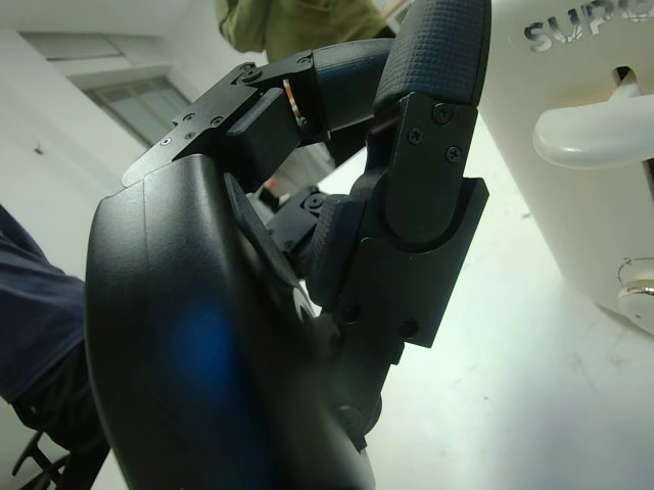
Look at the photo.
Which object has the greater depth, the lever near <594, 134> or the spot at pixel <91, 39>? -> spot at pixel <91, 39>
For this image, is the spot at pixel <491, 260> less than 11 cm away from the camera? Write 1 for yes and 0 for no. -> 0
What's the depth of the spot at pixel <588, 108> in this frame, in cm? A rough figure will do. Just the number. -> 7
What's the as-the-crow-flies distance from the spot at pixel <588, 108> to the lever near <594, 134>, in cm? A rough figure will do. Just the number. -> 1
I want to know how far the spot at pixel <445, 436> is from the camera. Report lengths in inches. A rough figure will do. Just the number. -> 6
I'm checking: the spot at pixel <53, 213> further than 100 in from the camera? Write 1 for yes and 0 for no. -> 0
